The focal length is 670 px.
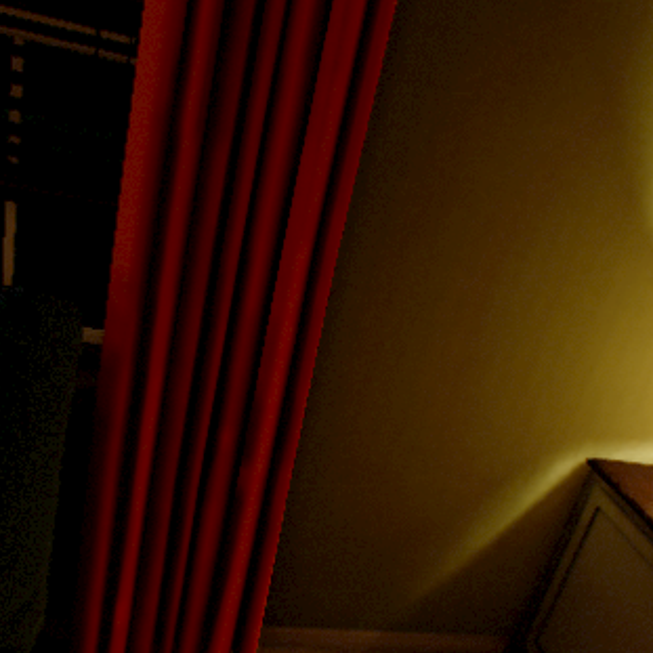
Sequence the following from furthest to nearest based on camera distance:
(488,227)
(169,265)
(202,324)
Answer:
(488,227), (202,324), (169,265)

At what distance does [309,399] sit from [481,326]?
477 millimetres

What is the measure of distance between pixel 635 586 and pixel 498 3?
1.44 m

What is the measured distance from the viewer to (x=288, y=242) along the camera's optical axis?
4.41 ft

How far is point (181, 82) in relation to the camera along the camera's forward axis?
1221 millimetres

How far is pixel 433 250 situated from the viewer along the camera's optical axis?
163cm

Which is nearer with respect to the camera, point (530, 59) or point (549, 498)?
point (530, 59)

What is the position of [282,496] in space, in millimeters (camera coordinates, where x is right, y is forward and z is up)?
(-104, 1536, -400)

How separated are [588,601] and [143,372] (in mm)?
1402

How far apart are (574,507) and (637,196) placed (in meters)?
0.91

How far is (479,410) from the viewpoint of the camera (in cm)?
181

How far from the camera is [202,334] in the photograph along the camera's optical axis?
1429mm

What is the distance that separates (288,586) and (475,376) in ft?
2.69

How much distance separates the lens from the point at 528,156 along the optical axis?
5.21 ft

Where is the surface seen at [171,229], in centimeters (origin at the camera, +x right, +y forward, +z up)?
(-30, 128, 18)

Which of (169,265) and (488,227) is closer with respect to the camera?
(169,265)

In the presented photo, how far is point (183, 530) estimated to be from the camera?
1522 millimetres

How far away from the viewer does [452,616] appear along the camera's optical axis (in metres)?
2.08

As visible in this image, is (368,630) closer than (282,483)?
No

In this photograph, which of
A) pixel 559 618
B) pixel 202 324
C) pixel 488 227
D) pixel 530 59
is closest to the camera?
pixel 202 324

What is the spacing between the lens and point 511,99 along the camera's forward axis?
5.03 ft

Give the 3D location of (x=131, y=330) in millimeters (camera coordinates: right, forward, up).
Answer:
(-389, 1333, -12)

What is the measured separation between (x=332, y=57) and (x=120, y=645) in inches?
55.1
